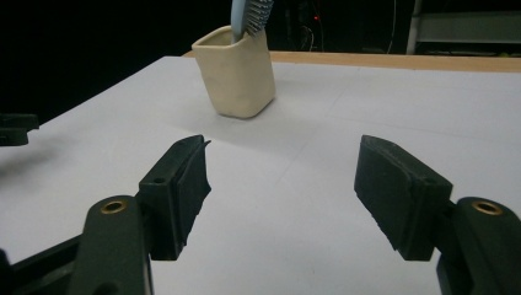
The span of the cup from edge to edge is 96 millimetres.
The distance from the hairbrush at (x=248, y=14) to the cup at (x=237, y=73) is 68 millimetres.
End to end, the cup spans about 139 millimetres.
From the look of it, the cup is 333 millimetres from the camera.
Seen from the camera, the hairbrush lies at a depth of 307 millimetres.
